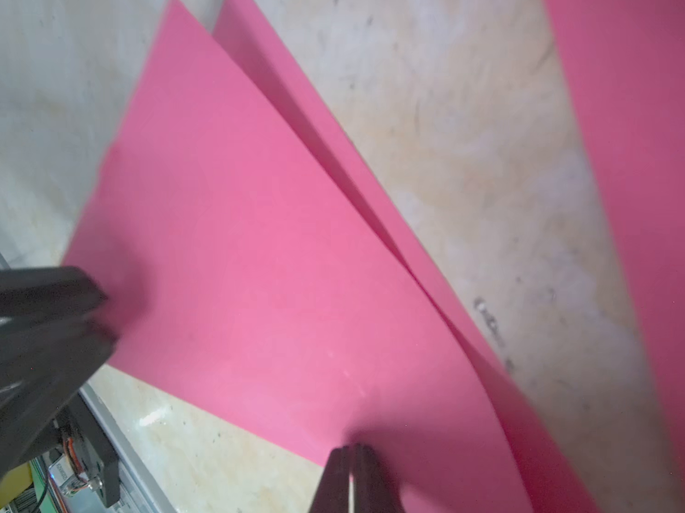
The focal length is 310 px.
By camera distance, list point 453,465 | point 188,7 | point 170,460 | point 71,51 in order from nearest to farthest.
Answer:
point 453,465 → point 188,7 → point 71,51 → point 170,460

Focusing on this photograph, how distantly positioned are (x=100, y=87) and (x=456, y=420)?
0.590 ft

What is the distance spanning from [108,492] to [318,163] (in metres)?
0.329

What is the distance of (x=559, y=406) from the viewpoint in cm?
5.7

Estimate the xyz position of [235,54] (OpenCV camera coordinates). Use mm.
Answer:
(-28, -49, 85)

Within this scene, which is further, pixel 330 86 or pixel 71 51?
pixel 71 51

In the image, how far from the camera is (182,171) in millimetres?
99

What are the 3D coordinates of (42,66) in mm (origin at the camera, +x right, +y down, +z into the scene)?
(-157, -93, 175)

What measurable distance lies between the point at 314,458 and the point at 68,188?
7.95 inches

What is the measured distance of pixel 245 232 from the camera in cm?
8.9

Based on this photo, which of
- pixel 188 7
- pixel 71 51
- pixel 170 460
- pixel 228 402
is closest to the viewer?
pixel 188 7

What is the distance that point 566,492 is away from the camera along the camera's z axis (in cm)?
5.8

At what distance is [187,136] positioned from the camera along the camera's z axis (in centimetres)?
9.5

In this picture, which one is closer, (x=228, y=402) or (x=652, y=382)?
(x=652, y=382)

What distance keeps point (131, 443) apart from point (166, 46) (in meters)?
0.249

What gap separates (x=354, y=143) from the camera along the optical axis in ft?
0.237

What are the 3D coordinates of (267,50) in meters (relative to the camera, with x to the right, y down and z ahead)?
(-0.018, -0.047, 0.080)

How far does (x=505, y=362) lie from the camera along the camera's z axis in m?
0.061

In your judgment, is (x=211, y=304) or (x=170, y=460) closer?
(x=211, y=304)

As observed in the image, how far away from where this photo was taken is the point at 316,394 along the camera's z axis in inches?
3.57

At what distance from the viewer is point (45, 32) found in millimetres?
164

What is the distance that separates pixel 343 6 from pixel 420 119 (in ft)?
0.093

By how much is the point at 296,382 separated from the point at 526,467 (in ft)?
0.204
